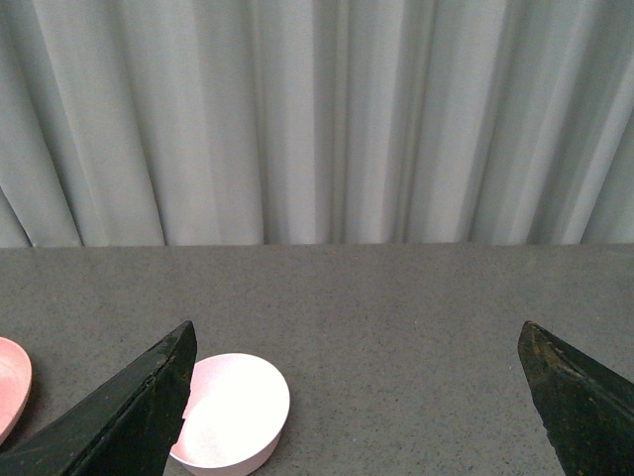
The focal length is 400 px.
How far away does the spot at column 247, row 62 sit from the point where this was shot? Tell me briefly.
Approximately 56.4 centimetres.
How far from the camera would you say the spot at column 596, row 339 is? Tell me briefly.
Roughly 50.6 centimetres.
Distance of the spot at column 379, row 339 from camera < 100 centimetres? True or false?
True.
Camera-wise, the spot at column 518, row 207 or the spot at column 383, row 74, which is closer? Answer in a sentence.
The closer one is the spot at column 383, row 74.
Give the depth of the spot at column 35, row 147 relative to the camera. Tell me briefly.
Somewhere near 58.6 centimetres.
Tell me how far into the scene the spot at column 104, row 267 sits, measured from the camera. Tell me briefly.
Looks like 63.5 centimetres.
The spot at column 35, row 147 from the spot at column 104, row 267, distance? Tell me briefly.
Close to 20.5 centimetres.
